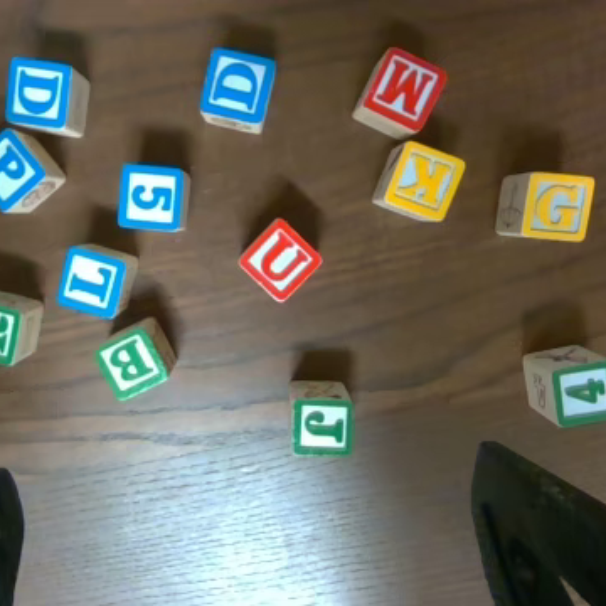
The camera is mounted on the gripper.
Quick one: gripper-relative move to the cube seen at (x=239, y=81), all three components? Answer in a sentence. Answer: Reaching the cube seen at (x=239, y=81) means the fingers travel 0.4 centimeters right, 5.8 centimeters up and 20.1 centimeters forward.
Is the block seen at (x=573, y=389) less than 10 centimeters from where the fingers end? (Y/N) Answer: N
